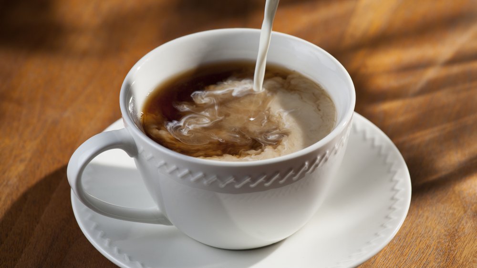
### Determine the physical width of the coffee cup handle. [cm] Use a full sentence.
The real-world width of the coffee cup handle is close to 2.9 cm.

### width check, the white coffee cup vs 30 cm: is it wider
No

### distance camera the coffee cup handle
[cm] Use a full sentence.
From the viewpoint of this photo, the coffee cup handle is 30.5 cm away.

### Could you tell me how long the cup rim at (235, 163) is in the real world? [cm] Use a full sentence.
The longest side of the cup rim at (235, 163) is approximately 9.2 cm.

### How big is the saucer rim at (352, 264) along its longest side? [cm] Use a full sentence.
Lengthwise, the saucer rim at (352, 264) comes in at around 14.1 cm.

### Give the 3D distance separating the cup rim at (235, 163) and the white coffee cup at (224, 183). [cm] Use a full sentence.
The distance from the cup rim at (235, 163) to the white coffee cup at (224, 183) is 1.1 cm.

